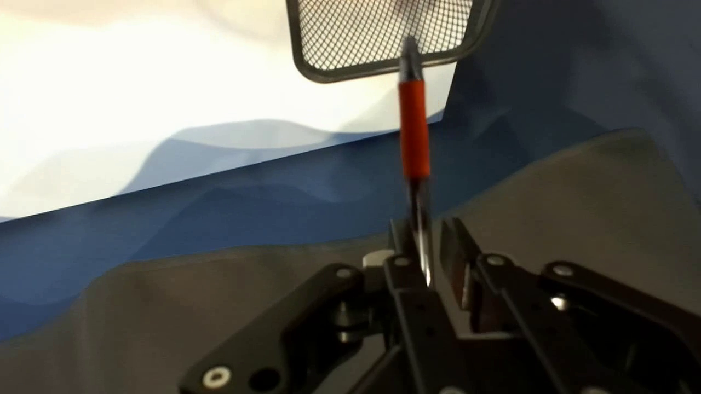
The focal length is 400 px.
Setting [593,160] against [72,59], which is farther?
[593,160]

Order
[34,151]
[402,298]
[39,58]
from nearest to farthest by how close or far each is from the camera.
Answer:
[402,298] → [39,58] → [34,151]

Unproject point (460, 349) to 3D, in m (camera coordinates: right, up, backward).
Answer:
(0.022, -0.031, -0.082)

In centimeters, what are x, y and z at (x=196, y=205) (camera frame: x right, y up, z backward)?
(-17.2, -0.7, -44.1)

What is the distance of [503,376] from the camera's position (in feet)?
0.274

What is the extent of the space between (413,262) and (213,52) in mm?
272

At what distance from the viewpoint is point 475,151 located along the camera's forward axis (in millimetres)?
479

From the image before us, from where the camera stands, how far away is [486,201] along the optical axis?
0.343 meters

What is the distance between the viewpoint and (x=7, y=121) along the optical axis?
1.055 feet

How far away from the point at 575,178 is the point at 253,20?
30.6 centimetres

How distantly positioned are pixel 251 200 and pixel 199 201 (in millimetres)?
56

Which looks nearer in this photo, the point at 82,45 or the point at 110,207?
the point at 82,45

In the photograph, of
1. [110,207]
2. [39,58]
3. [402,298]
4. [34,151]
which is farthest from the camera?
[110,207]

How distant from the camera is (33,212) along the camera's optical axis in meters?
0.421

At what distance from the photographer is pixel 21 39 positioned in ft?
0.890

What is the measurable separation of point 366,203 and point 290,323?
356 mm

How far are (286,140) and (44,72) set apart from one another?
214 mm

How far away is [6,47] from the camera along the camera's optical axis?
0.273m

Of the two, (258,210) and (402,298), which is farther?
(258,210)

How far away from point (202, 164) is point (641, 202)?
41.9cm

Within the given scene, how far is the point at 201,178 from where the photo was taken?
0.454 metres

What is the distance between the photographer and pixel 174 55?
0.315m

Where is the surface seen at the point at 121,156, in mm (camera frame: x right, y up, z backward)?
(-223, 41, -388)
